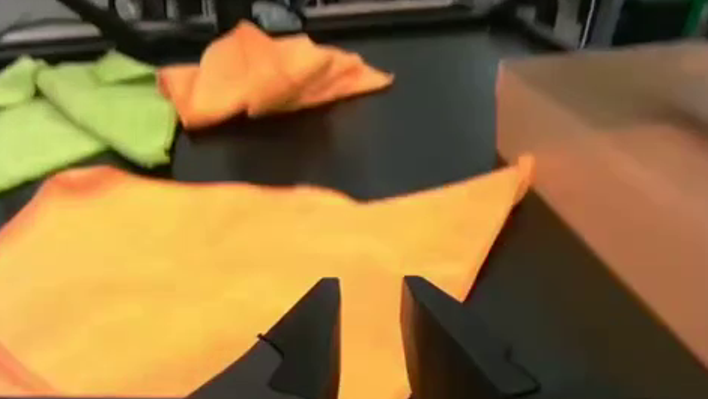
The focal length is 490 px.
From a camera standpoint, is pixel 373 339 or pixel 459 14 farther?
pixel 459 14

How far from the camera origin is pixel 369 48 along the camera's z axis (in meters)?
0.615

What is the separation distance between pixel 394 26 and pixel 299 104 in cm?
28.8

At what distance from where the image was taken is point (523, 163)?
1.107 feet

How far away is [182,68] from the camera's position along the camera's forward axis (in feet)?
1.560

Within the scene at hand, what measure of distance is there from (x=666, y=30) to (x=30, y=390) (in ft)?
9.671

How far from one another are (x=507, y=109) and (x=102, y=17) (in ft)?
1.627

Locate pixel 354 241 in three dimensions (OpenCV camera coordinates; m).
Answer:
(0.000, 0.025, 0.284)

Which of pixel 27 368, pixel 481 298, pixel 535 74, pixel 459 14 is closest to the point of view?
pixel 27 368

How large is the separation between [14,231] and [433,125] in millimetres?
331

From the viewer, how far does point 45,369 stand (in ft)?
0.690

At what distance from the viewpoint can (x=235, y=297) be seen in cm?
25.1

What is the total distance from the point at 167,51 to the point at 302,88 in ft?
0.874

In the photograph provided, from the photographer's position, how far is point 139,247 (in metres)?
0.287

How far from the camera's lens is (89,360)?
215mm

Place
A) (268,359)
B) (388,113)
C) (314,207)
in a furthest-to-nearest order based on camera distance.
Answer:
(388,113) → (314,207) → (268,359)

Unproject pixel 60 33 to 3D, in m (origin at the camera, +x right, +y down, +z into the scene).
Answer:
(-0.398, -0.225, 0.639)

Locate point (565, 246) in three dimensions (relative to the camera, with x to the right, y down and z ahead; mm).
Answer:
(128, 28, 302)

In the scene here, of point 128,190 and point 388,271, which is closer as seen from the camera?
point 388,271

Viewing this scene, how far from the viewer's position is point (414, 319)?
3.68 inches

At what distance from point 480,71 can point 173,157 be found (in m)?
0.341

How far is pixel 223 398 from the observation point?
0.055m

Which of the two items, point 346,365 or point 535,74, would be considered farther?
point 535,74
